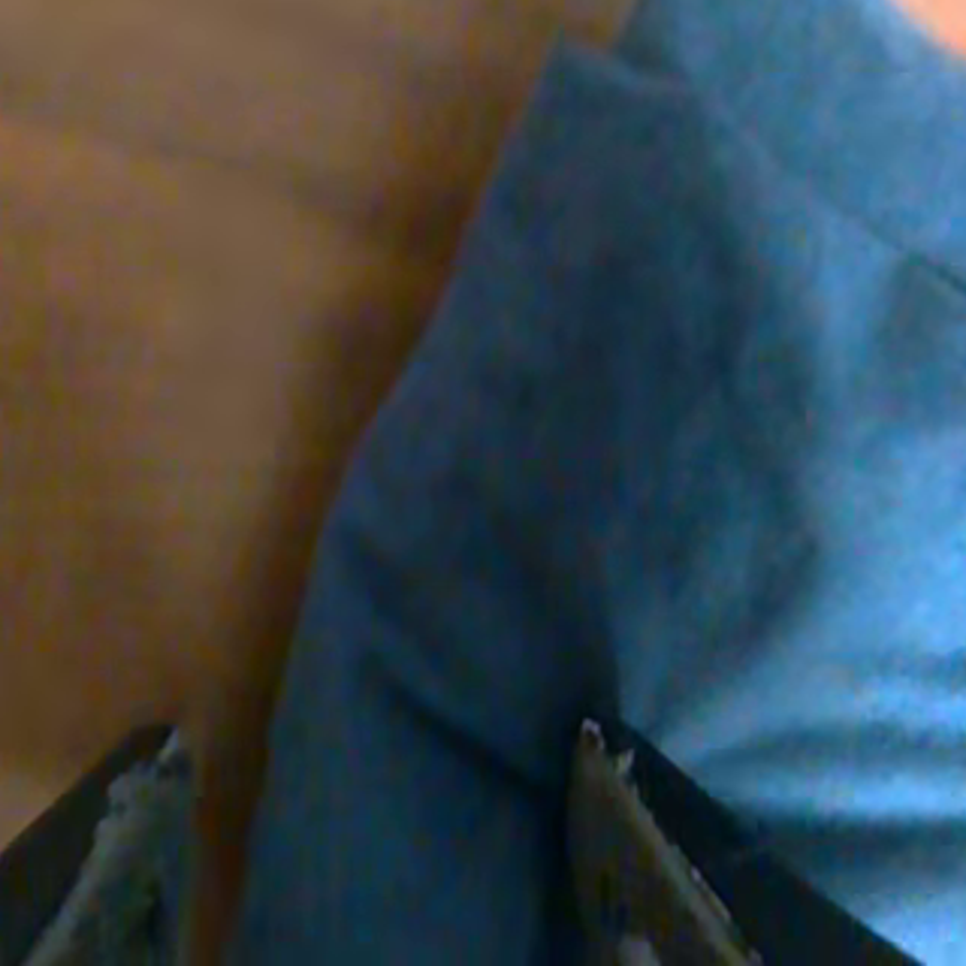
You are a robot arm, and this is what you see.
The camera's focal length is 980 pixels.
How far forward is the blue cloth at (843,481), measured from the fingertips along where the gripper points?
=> About 3.8 centimeters
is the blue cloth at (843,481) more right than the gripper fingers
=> Yes
